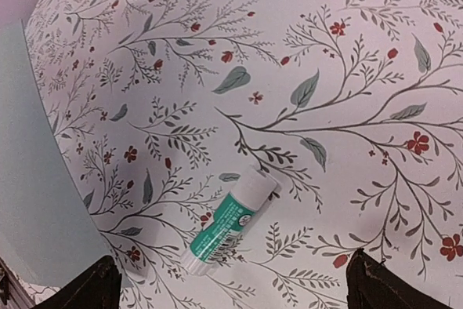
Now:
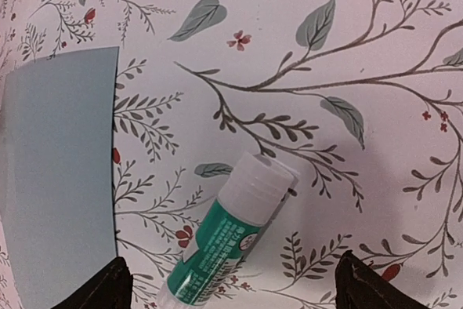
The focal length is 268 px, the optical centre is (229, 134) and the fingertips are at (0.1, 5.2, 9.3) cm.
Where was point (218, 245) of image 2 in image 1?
[225, 219]
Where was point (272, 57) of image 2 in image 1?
[274, 110]
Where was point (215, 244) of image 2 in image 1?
[224, 218]
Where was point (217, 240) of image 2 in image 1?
[225, 216]
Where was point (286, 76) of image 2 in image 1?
[281, 123]
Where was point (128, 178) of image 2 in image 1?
[174, 178]
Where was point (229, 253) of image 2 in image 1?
[231, 225]
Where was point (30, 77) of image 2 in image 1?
[106, 100]
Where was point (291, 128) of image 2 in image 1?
[280, 155]
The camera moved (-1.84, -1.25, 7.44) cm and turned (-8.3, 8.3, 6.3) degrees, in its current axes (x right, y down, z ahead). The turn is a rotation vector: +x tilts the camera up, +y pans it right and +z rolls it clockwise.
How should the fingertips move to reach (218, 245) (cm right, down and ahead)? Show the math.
Same point in image 1: (225, 219)
Lens distortion: small
Without the rotation = (225, 219) rotated by (8.3, -8.3, -6.3) degrees = (194, 181)
Disparity in y = 181 - 245 = -64 px
Pixels from centre = 181 - 134 = 47 px
Depth = (focal length * move down - pixels from centre * move ahead) / disparity = (268 * (-1.25) - 47 * 7.44) / (-64) = (-335 - 349.68) / (-64) = -684.68 / (-64) = 10.7 cm
Right of the camera: about -0.5 cm
Down from the camera: about 4.7 cm
Offset = (right, down, depth) - fingertips = (-0.5, 4.7, 10.7) - (0.1, 5.2, 9.3) = (-0.6, -0.5, 1.4) cm
Would the fingertips close on that exact spot? maybe
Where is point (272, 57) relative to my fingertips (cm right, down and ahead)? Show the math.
Same point in image 1: (274, 110)
Lens distortion: small
Without the rotation = (274, 110) rotated by (8.3, -8.3, -6.3) degrees = (230, 68)
Disparity in x = 230 - 272 = -42 px
Pixels from centre = 230 - 229 = 1 px
Depth = (focal length * move right - pixels from centre * move ahead) / disparity = (268 * (-1.84) - 1 * 7.44) / (-42) = (-493.12 - 7.44) / (-42) = -500.56 / (-42) = 11.9 cm
Right of the camera = (x - centre x) * depth / focal length = (272 - 229) * 11.9 / 268 = 1.9 cm
Down from the camera = (y - centre y) * depth / focal length = (57 - 134) * 11.9 / 268 = -3.4 cm
Offset = (right, down, depth) - fingertips = (1.9, -3.4, 11.9) - (0.1, 5.2, 9.3) = (1.8, -8.6, 2.6) cm
Would the fingertips close on that exact spot? no
